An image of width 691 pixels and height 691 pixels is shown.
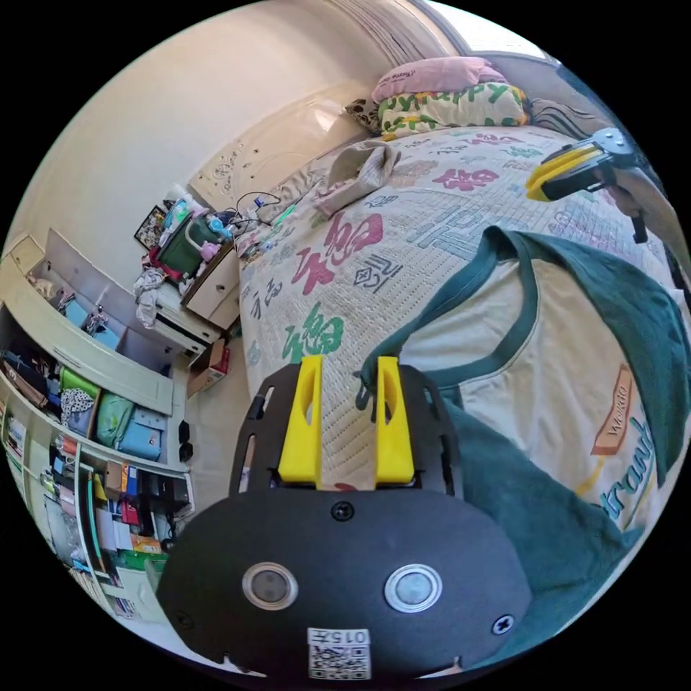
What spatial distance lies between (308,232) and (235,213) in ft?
3.52

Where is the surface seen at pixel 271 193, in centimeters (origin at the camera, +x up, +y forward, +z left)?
(93.9, 92.8, 46.0)

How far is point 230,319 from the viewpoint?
4.128ft

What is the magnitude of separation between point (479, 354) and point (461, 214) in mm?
231

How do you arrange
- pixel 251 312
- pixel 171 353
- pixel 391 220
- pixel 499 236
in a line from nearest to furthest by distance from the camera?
pixel 499 236
pixel 391 220
pixel 251 312
pixel 171 353

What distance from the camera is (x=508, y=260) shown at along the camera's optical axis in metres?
0.17

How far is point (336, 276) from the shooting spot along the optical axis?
0.32 meters

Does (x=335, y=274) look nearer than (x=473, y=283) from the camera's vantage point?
No

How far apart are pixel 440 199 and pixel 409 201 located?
0.06 m

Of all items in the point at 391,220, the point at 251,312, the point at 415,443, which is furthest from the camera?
the point at 251,312

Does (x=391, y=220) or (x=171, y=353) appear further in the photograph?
(x=171, y=353)

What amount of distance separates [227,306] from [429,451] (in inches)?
56.64

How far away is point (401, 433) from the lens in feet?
0.24

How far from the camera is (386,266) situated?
256 mm

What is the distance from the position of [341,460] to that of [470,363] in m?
0.15

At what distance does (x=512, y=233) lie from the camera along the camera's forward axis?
16.9cm

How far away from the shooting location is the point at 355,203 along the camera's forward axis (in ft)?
1.33

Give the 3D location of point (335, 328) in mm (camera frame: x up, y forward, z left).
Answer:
(31, 266, 18)

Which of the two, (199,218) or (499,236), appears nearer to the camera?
(499,236)

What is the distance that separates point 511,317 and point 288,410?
198 millimetres

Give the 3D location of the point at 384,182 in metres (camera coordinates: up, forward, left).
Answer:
(0.425, 0.395, -0.090)

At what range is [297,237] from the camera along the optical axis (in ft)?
1.61

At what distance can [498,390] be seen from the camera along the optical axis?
0.14 m
